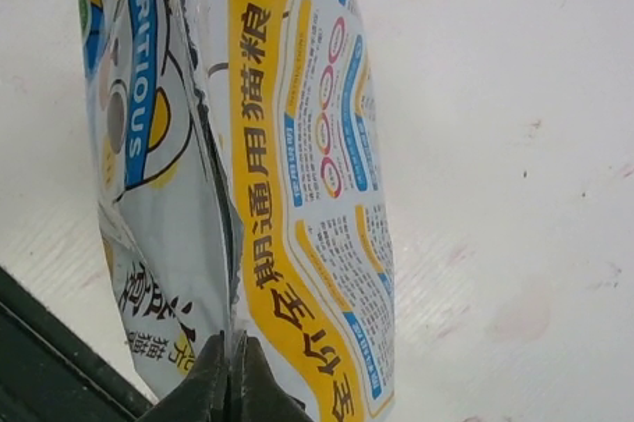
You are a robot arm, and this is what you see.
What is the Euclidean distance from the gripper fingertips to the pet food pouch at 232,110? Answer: About 3.2 in
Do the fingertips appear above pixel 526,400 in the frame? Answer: Yes
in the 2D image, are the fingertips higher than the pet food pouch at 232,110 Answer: No
